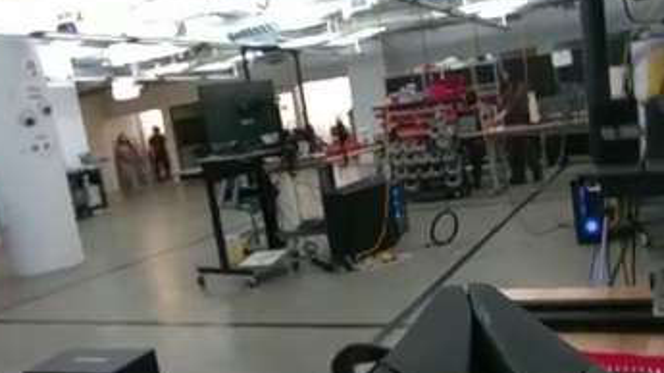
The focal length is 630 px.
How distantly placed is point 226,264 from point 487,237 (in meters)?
1.949

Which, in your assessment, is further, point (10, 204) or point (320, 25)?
point (320, 25)

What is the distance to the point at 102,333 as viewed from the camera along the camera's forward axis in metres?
3.922

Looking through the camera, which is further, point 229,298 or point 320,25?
point 320,25

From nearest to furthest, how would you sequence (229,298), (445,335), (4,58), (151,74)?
(445,335) → (229,298) → (4,58) → (151,74)

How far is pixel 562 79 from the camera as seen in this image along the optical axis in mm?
5337

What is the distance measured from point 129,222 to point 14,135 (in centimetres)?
144.1

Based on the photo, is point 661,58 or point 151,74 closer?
point 661,58

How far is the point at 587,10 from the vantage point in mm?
1141

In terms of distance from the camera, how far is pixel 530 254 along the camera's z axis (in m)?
3.946

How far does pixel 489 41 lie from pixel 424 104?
2.797ft

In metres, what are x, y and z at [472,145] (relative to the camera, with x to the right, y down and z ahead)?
(1.328, -0.389, 5.761)

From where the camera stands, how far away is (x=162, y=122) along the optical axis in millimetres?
6114

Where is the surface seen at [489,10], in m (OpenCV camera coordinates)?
(1.435, -1.597, 5.541)

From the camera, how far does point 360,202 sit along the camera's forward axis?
4605mm

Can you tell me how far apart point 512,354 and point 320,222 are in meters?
5.094

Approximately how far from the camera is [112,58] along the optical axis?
5.947 m

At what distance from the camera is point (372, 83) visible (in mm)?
5781

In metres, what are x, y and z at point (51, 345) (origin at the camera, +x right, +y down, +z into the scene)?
(-1.650, 0.945, 3.889)

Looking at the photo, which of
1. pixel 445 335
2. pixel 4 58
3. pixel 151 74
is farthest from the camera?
pixel 151 74

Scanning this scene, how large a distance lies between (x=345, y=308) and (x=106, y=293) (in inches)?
84.17

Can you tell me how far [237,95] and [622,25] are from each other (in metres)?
3.506

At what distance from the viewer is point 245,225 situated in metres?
5.559
